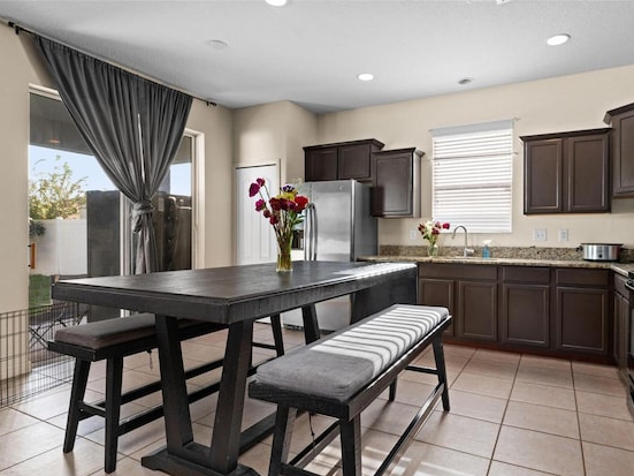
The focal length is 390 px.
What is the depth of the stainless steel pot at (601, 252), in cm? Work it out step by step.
Edge pixels: (581, 250), (620, 250)
Real size ~ 36.8 cm
Size in the image = 620 - 581 = 39 px
Distance from the camera = focal length * real size / size in the image = 390 * 36.8 / 39 = 368.0 cm
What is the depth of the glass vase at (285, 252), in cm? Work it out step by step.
Edge pixels: (284, 233), (284, 272)
Real size ~ 23.6 cm
Size in the image = 272 - 233 = 39 px
Distance from the camera = focal length * real size / size in the image = 390 * 23.6 / 39 = 236.0 cm
